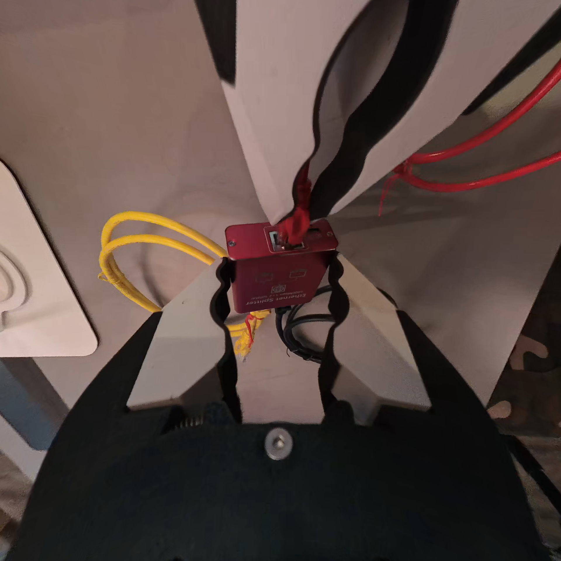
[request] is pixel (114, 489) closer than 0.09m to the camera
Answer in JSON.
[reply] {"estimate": true}
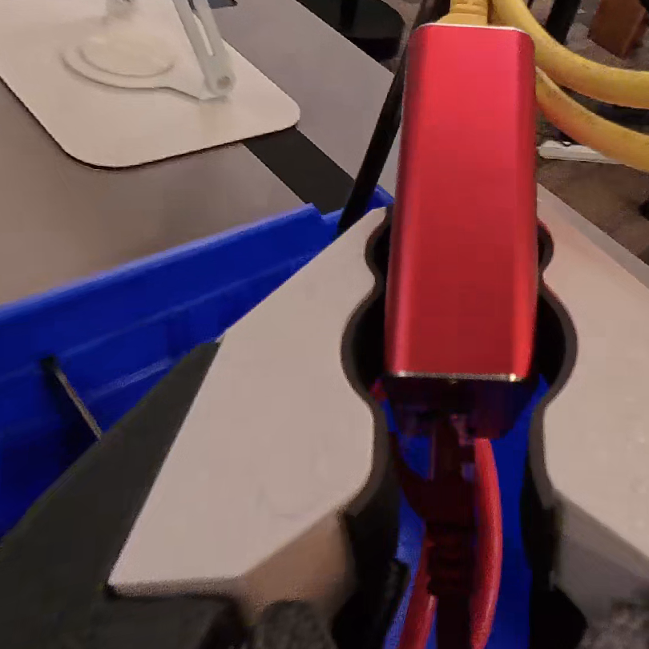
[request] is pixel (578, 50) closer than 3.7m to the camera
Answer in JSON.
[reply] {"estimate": true}
